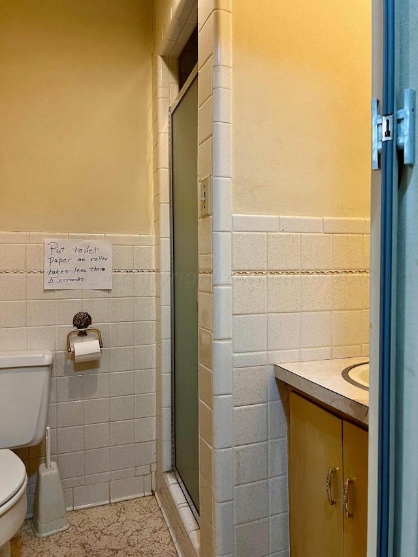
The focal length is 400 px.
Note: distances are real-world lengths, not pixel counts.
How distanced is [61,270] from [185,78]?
1.04m

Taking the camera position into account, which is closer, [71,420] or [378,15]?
[378,15]

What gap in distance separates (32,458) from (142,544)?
614 millimetres

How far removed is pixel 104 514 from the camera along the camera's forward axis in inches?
72.1

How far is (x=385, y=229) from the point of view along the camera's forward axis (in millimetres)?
553

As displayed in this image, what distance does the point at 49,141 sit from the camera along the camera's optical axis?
1811 millimetres

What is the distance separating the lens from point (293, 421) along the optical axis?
1.22 metres

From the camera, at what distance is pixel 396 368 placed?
22.0 inches

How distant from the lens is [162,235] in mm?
1861

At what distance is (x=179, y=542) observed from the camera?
158cm

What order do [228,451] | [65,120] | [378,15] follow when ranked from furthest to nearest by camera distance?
[65,120] → [228,451] → [378,15]

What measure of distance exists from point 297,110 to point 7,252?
1.31m

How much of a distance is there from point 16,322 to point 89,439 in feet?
2.11

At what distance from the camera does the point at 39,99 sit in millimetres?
1791

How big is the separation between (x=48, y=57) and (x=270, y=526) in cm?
204

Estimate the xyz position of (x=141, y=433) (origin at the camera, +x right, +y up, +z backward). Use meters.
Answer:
(-0.33, -0.76, -1.98)

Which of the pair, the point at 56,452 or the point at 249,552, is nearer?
the point at 249,552

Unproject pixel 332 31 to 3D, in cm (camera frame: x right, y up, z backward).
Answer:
(40, 79, -130)

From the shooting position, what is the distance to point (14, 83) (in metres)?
1.75

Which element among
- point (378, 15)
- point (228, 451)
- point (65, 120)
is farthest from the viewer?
point (65, 120)

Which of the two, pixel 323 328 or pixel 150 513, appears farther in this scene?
pixel 150 513

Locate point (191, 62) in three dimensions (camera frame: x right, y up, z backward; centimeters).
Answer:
(-8, 99, -186)

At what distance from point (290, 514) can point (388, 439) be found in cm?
87
